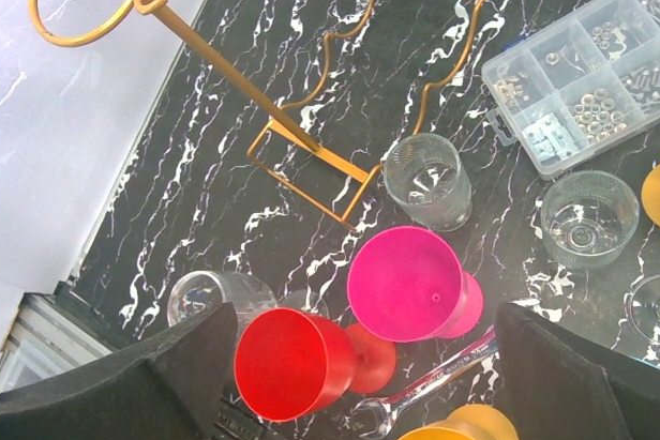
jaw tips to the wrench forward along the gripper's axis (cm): 10
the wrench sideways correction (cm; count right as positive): +2
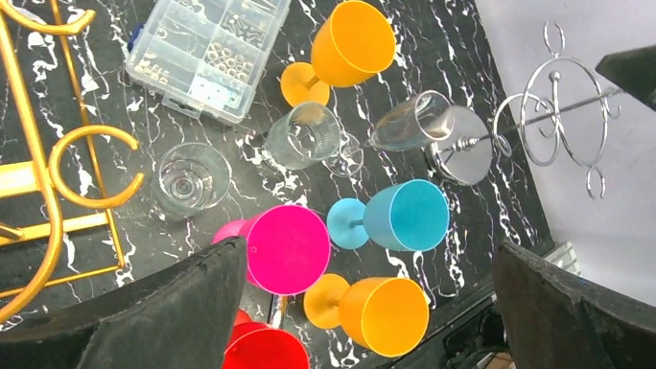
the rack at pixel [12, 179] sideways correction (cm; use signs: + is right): -14
